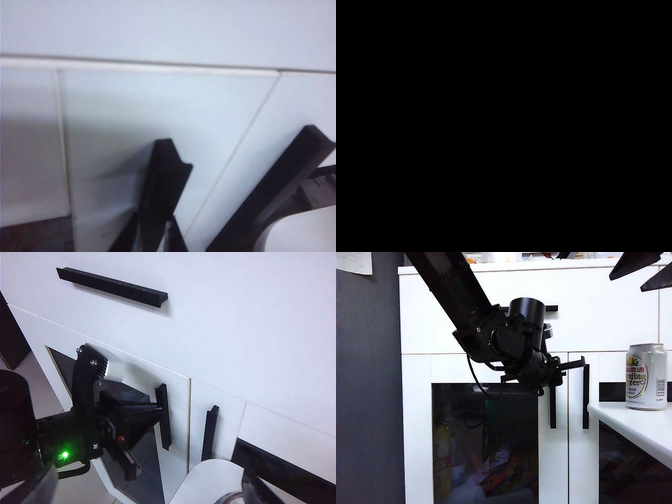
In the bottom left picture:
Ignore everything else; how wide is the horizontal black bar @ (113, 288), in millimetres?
Approximately 15 millimetres.

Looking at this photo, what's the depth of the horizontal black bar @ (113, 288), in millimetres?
Approximately 243 millimetres.

